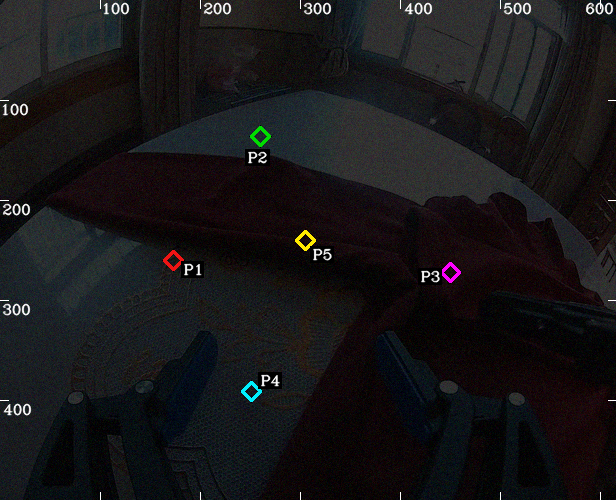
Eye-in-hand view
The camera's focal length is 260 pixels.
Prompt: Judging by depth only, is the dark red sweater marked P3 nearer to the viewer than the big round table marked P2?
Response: Yes

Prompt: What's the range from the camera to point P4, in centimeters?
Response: 12.1 centimetres

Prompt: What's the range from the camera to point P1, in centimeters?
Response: 17.3 centimetres

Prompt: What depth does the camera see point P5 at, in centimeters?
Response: 18.5 centimetres

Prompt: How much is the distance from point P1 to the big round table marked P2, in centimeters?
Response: 24.6 centimetres

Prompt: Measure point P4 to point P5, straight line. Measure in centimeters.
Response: 10.7 centimetres

